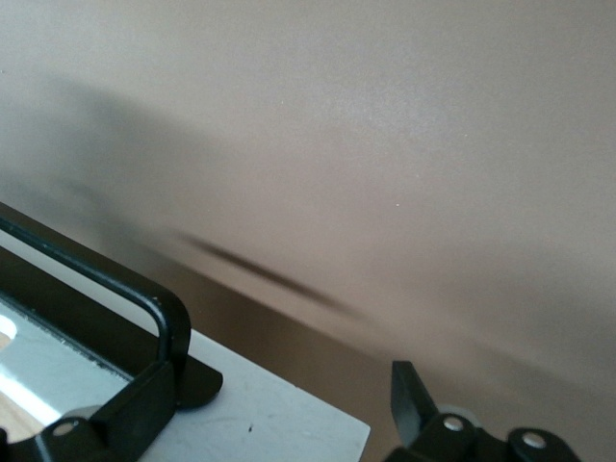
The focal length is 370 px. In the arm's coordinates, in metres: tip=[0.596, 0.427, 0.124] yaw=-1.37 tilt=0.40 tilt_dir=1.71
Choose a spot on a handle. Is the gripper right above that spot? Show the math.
Handle: pixel (97, 269)
Going straight down, the gripper lands at: (358, 298)
Error right in the image ≈ -0.057 m
Error up in the image ≈ 0.048 m
Image right, in the arm's axes = (cos(yaw), sin(yaw)) = (cos(-1.37), sin(-1.37)) = (0.199, -0.980)
Image up, in the arm's axes = (-sin(yaw), cos(yaw)) = (0.980, 0.199)
Move = error right · image right + error up · image up = -0.057 · (0.199, -0.980) + 0.048 · (0.980, 0.199) = (0.036, 0.065) m
New position = tip + move = (0.596, 0.427) + (0.036, 0.065) = (0.632, 0.492) m
Distance to move = √(0.036² + 0.065²) = 0.074 m
Lined up (within 0.02 m)? 0.074 ≥ 0.02, so no
